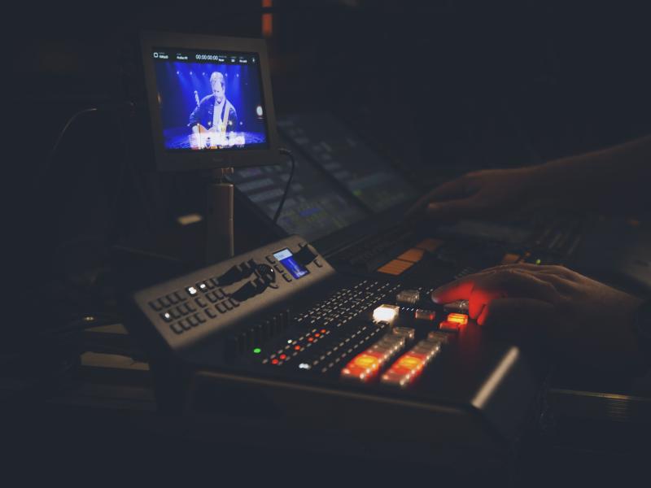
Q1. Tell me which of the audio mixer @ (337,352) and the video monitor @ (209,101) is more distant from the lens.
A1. video monitor

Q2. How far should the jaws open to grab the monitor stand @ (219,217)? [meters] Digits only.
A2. 0.04

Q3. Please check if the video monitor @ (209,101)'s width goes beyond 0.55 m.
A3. No.

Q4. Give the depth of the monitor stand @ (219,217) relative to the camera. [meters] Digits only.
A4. 1.75

